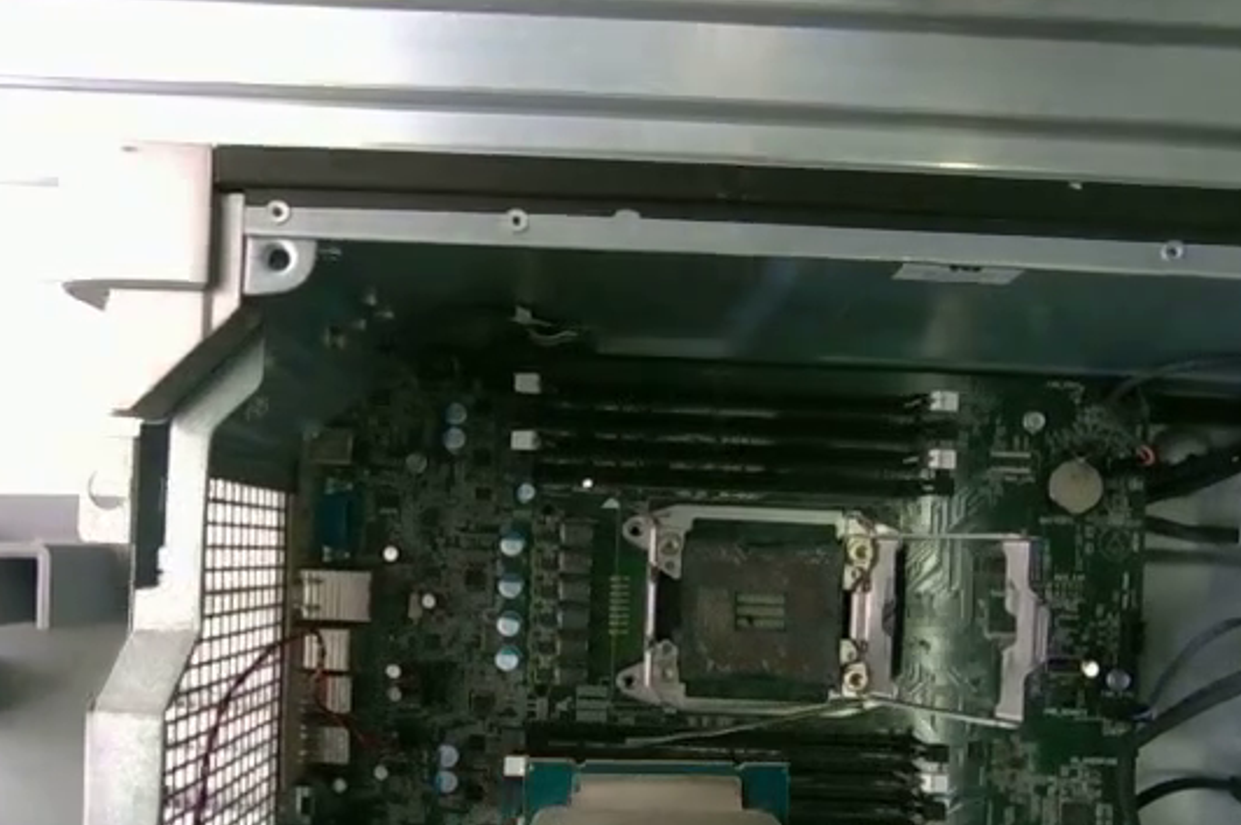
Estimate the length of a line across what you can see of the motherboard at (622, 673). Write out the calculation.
Physical size ≈ 29.9 cm
Edge pixels: (304, 662), (1134, 692)
Size in pixels = √((1134 - 304)² + (692 - 662)²) = 831 px
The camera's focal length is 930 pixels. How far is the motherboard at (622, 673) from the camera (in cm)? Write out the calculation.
Depth = focal length × physical size / size in pixels = 930 × 29.9 / 831 = 33.5 cm
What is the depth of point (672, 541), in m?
0.34
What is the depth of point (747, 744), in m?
0.34
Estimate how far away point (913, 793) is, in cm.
33.3
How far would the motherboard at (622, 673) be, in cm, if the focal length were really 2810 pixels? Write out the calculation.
Depth = focal length × physical size / size in pixels = 2810 × 29.9 / 831 = 101.1 cm
